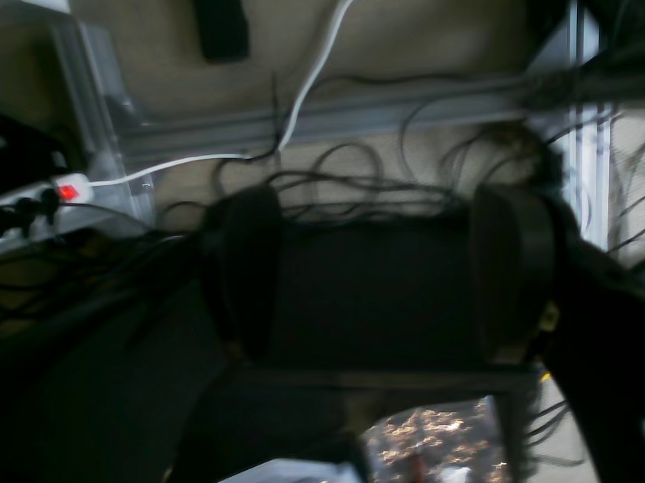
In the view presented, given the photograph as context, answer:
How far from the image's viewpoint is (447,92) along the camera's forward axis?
0.639 metres

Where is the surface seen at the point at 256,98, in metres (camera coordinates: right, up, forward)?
(-0.105, 0.238, 0.714)

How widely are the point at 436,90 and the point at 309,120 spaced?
0.220m

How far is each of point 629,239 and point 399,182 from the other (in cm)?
40.1

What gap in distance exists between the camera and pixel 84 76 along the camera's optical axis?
0.719 metres

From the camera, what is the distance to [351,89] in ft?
2.249

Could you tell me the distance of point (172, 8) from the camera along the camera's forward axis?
0.706 meters

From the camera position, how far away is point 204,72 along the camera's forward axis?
725mm

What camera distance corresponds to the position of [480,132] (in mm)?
644

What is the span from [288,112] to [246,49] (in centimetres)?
11.2

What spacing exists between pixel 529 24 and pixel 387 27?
0.215m

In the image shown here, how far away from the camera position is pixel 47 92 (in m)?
0.759

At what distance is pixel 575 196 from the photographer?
620 millimetres

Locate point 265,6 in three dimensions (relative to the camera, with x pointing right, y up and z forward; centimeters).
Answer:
(-8.4, 36.5, 65.9)

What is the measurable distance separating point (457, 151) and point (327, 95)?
0.774ft

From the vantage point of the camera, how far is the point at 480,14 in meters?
0.588

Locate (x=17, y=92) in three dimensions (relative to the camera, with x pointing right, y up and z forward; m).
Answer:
(-0.499, 0.248, 0.767)

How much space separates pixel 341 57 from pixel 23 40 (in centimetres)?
50.8
